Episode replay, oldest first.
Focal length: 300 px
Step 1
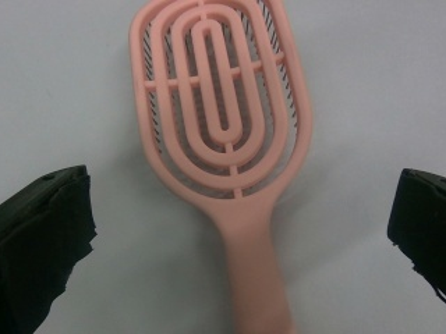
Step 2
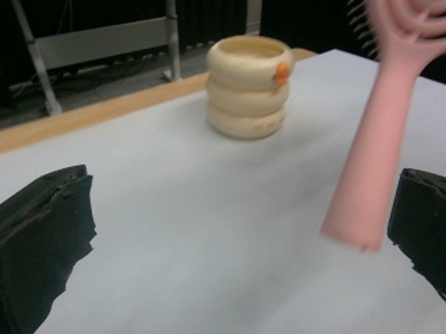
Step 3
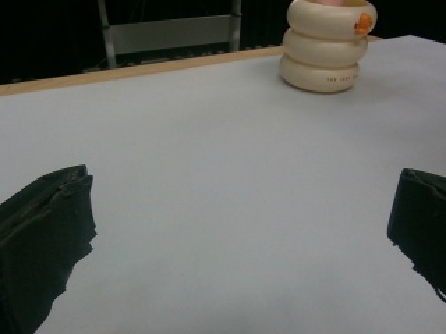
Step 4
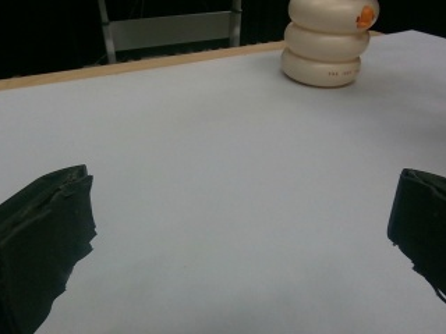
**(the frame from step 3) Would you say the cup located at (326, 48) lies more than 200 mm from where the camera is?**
yes

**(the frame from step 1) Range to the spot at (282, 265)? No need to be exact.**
It's about 147 mm away.

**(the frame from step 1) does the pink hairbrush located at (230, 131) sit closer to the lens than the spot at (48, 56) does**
yes

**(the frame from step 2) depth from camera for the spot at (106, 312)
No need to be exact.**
It's about 210 mm away.

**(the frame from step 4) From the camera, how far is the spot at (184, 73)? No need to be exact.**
Looks like 417 mm.

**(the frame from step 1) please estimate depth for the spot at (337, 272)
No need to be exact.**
About 144 mm.

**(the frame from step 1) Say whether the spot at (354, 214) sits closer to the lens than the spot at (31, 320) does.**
no

